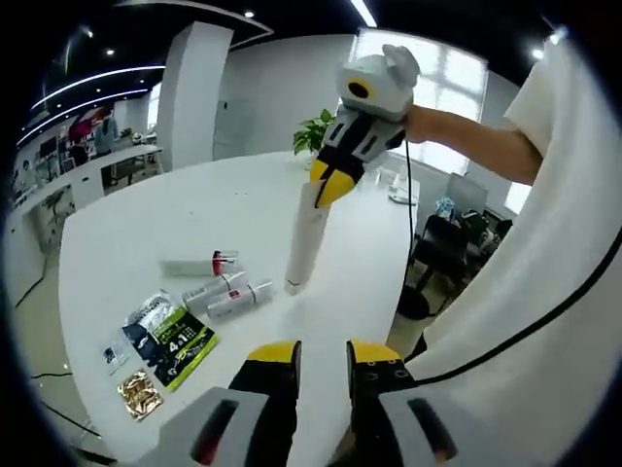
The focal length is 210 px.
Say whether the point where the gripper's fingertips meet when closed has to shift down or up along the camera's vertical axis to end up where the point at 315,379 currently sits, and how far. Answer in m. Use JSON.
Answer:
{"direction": "down", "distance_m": 0.128}

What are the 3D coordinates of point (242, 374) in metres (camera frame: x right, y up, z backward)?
(-0.031, -0.051, -0.067)

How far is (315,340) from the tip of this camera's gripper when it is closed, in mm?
189

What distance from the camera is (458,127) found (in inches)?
7.55

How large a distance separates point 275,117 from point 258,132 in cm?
39.4

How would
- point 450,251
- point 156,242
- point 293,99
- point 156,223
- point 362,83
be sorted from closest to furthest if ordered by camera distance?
point 362,83, point 156,242, point 156,223, point 450,251, point 293,99

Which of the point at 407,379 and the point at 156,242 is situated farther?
the point at 156,242

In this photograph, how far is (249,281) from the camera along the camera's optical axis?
0.36m

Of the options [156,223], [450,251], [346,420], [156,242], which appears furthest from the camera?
[450,251]

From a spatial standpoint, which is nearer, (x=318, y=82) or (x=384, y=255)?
(x=384, y=255)

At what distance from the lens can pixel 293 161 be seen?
1315 mm

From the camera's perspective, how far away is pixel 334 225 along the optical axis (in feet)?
2.01

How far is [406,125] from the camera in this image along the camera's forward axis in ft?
0.62

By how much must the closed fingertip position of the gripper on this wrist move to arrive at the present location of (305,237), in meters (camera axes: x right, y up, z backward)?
(-0.015, 0.061, -0.123)

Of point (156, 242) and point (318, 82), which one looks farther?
point (318, 82)

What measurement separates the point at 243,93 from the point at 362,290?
3.54 meters

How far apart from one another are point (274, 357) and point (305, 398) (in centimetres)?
18.7

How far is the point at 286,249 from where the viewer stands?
0.47 meters

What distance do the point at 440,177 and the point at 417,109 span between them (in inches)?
88.76

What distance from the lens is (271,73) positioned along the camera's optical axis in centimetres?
218.2

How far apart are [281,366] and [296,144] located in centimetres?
127.2

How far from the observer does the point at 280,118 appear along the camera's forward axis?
8.158 feet

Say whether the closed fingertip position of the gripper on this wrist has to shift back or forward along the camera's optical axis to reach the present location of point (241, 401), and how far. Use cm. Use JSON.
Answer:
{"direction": "back", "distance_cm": 7.6}

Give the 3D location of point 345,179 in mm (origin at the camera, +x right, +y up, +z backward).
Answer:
(26, 70, -207)

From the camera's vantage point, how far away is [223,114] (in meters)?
2.74

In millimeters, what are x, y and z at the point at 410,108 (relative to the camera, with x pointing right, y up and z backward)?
(106, 161, -183)

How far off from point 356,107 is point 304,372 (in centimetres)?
33.9
